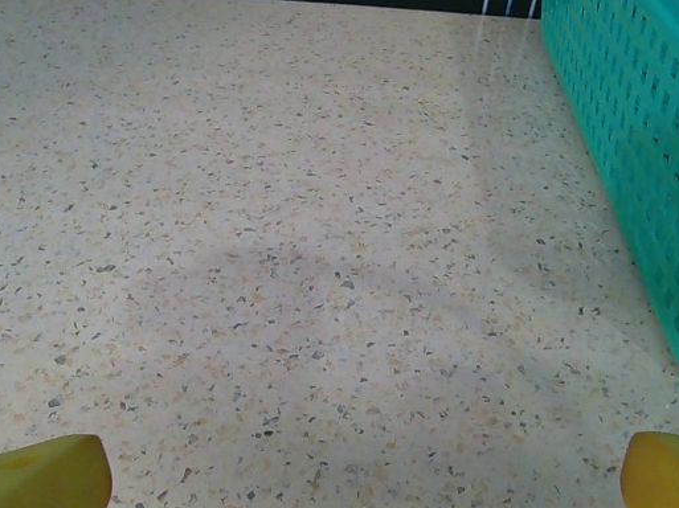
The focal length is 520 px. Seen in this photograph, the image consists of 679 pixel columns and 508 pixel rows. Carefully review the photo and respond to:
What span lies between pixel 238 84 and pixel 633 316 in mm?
251

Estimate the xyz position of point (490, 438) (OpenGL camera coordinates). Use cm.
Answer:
(5.0, -6.1, -16.8)

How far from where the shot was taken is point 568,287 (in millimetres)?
212

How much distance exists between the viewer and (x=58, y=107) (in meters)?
0.301

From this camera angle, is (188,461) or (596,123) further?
(596,123)

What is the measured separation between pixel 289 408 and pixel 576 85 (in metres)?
0.232

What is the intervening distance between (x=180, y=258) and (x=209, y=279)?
19 millimetres

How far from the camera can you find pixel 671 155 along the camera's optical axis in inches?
6.89

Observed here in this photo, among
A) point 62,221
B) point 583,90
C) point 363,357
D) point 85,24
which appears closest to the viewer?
point 363,357

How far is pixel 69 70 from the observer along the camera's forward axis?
33.1 cm

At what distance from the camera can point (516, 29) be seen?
37.8 cm

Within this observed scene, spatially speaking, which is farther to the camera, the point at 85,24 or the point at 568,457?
the point at 85,24

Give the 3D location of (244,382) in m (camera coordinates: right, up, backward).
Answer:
(-0.033, -0.046, -0.182)

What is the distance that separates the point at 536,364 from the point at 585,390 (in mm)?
19

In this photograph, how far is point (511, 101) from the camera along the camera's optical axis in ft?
1.023

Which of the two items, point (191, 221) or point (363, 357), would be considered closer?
point (363, 357)

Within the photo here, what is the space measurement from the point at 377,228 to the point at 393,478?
0.368 feet

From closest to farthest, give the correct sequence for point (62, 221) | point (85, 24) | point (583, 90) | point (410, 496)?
point (410, 496), point (62, 221), point (583, 90), point (85, 24)

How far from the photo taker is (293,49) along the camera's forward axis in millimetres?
353

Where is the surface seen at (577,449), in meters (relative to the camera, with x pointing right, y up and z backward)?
(0.079, -0.064, -0.165)

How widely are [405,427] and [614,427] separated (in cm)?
7.2

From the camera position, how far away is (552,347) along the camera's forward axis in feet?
0.631

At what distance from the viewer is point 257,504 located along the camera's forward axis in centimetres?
15.4
